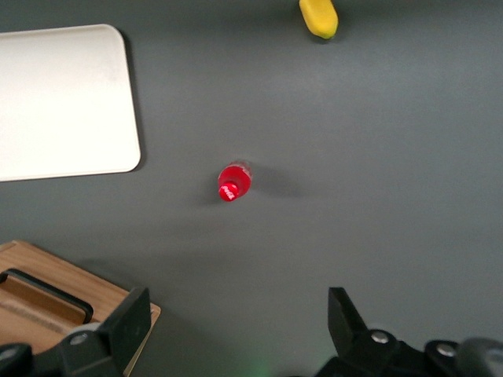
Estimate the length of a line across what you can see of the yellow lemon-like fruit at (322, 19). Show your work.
Physical span ≈ 5.6 cm
Endpoints: (304, 19), (337, 19)
Span in the image = 337 - 304 = 33 px
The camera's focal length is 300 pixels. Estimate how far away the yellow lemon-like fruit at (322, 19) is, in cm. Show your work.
Depth = focal length × physical span / span in the image = 300 × 5.6 / 33 = 50.9 cm
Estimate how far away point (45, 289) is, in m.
0.536
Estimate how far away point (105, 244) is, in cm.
64.0
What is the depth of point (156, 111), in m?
0.585
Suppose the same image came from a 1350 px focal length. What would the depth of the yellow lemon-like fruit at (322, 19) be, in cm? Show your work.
Depth = focal length × physical span / span in the image = 1350 × 5.6 / 33 = 229.1 cm
